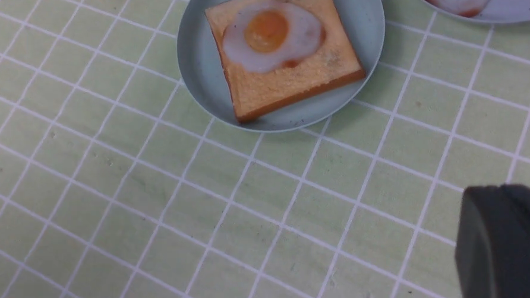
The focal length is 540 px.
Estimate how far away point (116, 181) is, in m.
0.471
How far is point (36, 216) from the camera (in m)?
0.475
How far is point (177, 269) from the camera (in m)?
0.431
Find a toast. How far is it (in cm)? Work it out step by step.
Position in the image: (262, 92)
Opposite edges: (223, 68), (340, 21)
Apparent size = sqrt((340 - 223)^2 + (68 - 21)^2) = 126 px
Physical size: about 10.9 cm
Distance = focal length * physical size / apparent size = 540 * 10.9 / 126 = 46.7 cm
